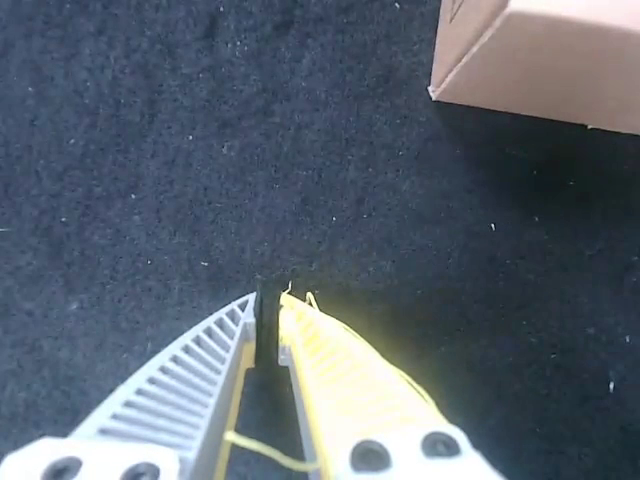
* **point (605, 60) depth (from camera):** 0.101 m
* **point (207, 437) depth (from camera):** 0.082 m
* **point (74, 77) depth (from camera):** 0.144 m
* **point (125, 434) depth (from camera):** 0.080 m
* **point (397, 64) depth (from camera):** 0.144 m
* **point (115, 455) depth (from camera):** 0.070 m
